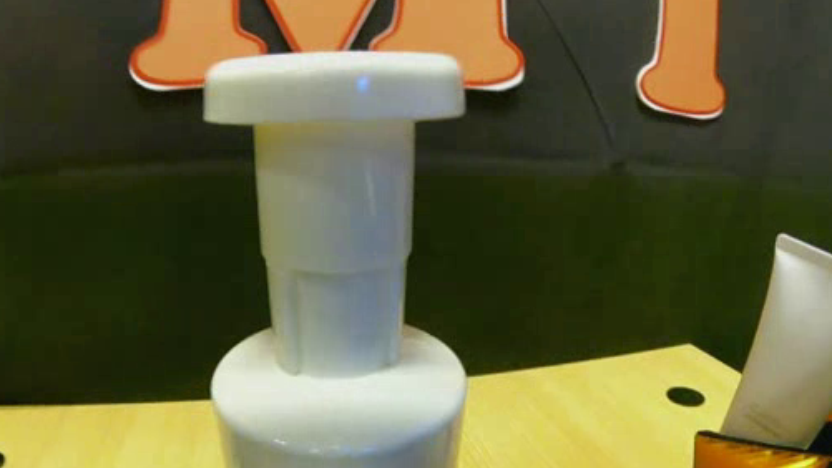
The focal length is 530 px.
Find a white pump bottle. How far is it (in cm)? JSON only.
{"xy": [337, 429], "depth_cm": 8.2}
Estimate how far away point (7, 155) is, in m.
0.440
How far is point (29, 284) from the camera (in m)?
0.518
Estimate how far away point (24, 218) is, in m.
0.478
